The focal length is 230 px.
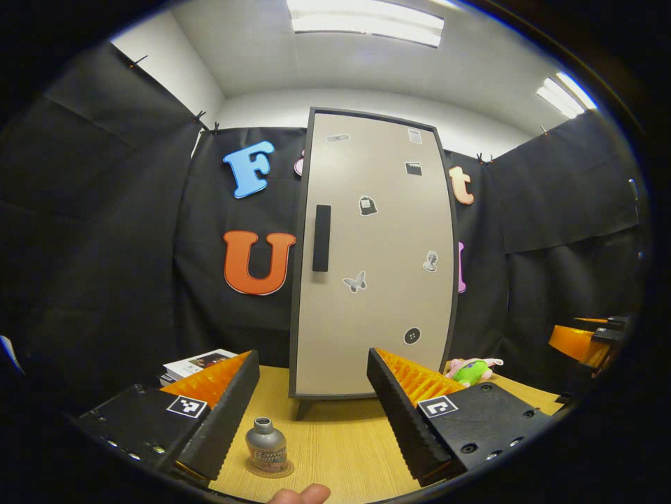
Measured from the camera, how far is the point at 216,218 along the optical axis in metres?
0.892

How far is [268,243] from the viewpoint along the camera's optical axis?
880mm

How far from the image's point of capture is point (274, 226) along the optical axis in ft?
2.987

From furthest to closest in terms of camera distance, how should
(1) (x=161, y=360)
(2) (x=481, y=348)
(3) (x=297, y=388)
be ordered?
(2) (x=481, y=348) → (1) (x=161, y=360) → (3) (x=297, y=388)

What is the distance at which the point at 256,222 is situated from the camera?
0.908 m

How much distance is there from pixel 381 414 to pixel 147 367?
90.8 cm

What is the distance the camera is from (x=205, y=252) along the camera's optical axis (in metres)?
0.839

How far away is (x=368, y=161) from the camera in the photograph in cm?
50.4

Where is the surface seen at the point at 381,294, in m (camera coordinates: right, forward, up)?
(0.097, 0.457, -0.101)

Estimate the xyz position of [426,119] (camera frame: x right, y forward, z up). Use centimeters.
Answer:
(80.0, 147.3, 127.0)

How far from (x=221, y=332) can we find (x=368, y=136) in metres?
0.981

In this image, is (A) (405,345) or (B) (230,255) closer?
(A) (405,345)

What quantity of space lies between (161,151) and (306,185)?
83.5 centimetres

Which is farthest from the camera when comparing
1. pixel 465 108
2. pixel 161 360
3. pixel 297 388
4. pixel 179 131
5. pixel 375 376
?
pixel 465 108

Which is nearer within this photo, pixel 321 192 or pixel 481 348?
pixel 321 192

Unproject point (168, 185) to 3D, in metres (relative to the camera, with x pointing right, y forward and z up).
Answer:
(-0.746, 0.759, 0.344)

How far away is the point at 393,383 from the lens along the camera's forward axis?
0.331ft

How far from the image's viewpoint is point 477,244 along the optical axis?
41.31 inches

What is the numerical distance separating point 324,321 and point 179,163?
1044mm

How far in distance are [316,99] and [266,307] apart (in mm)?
1953

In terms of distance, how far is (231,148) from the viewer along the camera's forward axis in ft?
3.265

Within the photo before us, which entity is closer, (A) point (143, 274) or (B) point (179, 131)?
(A) point (143, 274)

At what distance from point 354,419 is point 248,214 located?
3.136 ft
